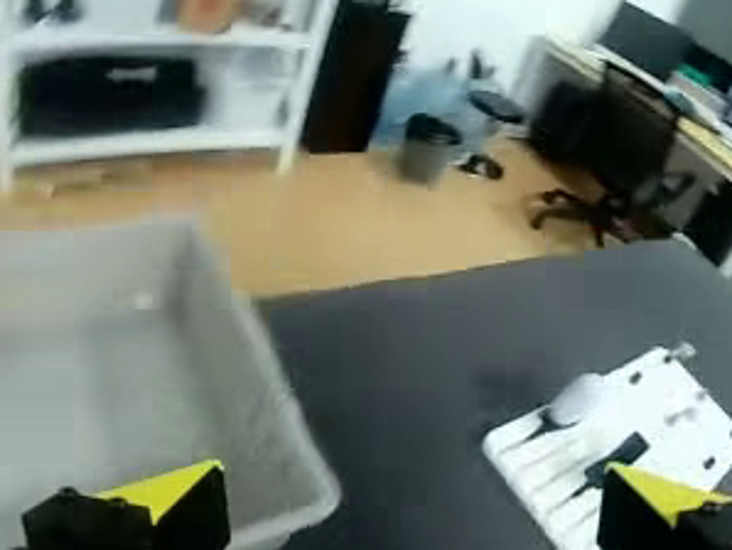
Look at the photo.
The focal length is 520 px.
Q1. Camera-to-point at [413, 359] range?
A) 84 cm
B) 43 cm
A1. B

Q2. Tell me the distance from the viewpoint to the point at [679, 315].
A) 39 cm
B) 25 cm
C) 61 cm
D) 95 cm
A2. C

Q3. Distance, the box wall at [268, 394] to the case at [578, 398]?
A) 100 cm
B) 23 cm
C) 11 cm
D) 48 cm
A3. B

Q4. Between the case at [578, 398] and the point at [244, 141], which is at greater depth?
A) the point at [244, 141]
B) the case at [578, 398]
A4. A

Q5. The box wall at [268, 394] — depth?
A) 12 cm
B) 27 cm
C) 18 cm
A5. B

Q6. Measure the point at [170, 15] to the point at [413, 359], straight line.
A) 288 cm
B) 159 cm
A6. B

